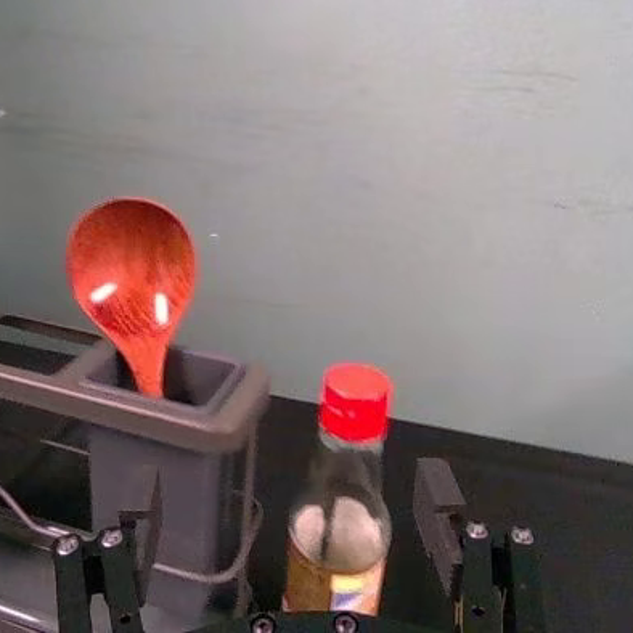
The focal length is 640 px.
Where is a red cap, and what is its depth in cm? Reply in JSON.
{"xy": [354, 392], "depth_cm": 26.8}
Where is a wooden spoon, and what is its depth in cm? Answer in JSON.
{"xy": [129, 246], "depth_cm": 30.2}
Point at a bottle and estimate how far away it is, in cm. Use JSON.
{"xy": [339, 527], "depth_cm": 28.8}
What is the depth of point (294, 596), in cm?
30.6
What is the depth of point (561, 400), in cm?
82.1
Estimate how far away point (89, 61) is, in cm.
84.3
